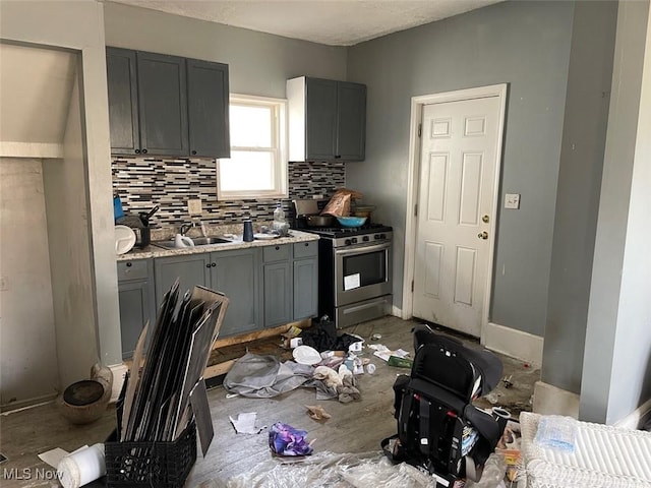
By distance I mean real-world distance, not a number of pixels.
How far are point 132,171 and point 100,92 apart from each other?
3.48 ft

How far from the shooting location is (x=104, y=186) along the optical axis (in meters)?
2.86

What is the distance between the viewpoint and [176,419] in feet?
7.16

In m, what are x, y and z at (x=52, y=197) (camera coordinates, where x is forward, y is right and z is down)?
(3.36, -1.96, -0.33)

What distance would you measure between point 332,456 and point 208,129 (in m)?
2.65

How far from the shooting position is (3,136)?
9.70 feet

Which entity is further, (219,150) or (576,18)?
(219,150)

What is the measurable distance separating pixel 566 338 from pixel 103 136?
114 inches

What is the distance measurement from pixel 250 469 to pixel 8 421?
63.3 inches

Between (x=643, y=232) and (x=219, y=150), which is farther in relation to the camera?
(x=219, y=150)

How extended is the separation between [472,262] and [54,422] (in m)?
3.30

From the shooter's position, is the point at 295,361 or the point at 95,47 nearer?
the point at 95,47

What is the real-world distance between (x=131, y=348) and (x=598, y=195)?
121 inches

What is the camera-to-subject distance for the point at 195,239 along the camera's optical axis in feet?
13.4

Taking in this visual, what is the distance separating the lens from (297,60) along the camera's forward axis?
4629 millimetres

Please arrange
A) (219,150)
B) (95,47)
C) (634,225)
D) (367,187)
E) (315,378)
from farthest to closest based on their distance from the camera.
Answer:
(367,187) → (219,150) → (315,378) → (95,47) → (634,225)

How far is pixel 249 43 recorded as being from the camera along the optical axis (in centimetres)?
429

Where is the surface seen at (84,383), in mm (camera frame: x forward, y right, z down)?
(2889, -1484, 863)

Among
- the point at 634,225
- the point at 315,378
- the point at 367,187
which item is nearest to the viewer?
the point at 634,225

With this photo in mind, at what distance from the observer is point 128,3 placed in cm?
357

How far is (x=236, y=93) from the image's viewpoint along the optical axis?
4.24 m

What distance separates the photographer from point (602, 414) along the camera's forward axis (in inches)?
93.4

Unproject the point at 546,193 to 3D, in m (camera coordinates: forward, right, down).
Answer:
(3.50, 1.65, -0.38)
